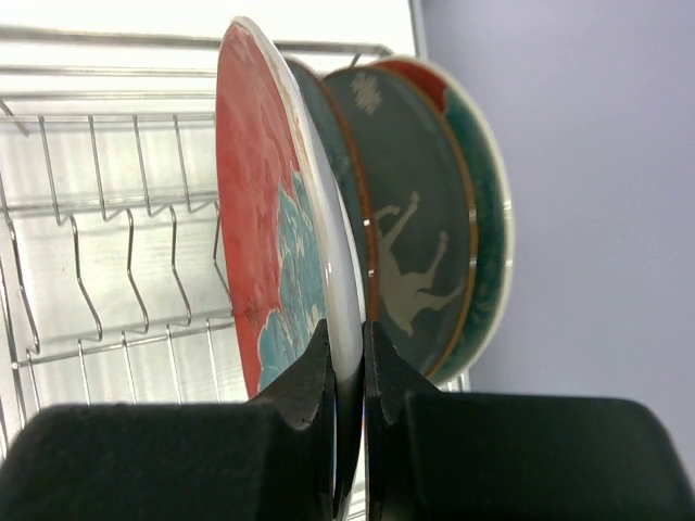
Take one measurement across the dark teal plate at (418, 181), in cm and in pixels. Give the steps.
Physical size ~ 16.1 cm
Edge pixels: (382, 69), (449, 352)
Size in the image = sqrt((449 - 382)**2 + (352 - 69)**2) = 291 px
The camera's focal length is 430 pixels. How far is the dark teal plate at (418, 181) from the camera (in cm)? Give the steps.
Depth = focal length * physical size / size in the image = 430 * 16.1 / 291 = 23.8 cm
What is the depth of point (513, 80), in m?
0.402
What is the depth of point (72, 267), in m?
0.323
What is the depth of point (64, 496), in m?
0.030
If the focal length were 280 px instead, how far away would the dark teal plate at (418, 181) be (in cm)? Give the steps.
Depth = focal length * physical size / size in the image = 280 * 16.1 / 291 = 15.5 cm
